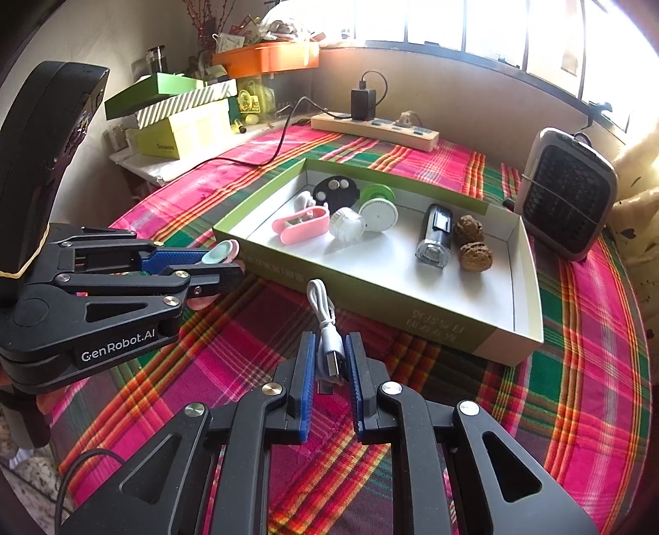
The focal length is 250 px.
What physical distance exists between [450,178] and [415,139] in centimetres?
12.0

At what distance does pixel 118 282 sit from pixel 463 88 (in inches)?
24.66

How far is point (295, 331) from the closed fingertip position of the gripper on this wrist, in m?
0.04

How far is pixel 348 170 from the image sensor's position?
24.9 centimetres

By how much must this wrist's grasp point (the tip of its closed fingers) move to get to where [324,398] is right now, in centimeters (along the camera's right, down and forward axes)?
(-0.3, 3.3, 0.2)

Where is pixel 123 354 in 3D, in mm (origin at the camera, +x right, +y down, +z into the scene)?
(-72, 28, 65)

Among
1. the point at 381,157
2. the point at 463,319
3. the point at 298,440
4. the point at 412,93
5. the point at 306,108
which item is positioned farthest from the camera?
the point at 306,108

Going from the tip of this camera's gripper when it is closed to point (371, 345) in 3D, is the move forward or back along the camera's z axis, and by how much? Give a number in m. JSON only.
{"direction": "forward", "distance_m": 0.024}

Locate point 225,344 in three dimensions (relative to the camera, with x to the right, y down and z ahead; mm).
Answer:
(-67, 45, 155)

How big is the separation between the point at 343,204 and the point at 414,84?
0.46 meters

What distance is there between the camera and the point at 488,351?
0.433 ft

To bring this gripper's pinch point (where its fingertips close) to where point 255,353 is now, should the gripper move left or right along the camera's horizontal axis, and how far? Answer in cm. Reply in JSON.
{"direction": "left", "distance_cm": 4.7}

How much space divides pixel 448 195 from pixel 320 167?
0.454 feet

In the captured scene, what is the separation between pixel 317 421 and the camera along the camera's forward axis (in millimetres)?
123

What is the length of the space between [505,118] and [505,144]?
0.06m

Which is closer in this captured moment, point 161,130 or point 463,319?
point 463,319

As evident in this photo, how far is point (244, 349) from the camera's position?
15.2 centimetres

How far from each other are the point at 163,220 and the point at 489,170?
51.0 cm

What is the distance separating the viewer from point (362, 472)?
102mm

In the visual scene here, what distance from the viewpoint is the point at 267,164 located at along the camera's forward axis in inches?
13.17

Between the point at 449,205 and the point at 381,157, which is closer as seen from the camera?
the point at 449,205

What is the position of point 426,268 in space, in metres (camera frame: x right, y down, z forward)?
(0.079, -0.006, 0.193)

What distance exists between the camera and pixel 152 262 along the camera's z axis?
122mm

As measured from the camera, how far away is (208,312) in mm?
171

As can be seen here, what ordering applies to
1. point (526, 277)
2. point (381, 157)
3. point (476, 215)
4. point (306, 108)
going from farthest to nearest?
point (306, 108), point (381, 157), point (476, 215), point (526, 277)

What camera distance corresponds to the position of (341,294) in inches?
6.21

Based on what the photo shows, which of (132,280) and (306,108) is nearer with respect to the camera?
(132,280)
